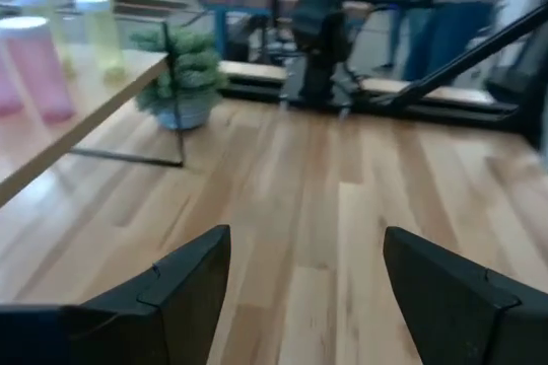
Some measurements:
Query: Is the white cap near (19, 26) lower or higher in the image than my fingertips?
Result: higher
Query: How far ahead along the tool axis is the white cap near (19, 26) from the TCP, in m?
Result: 0.119 meters
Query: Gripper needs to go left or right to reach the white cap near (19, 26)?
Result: left
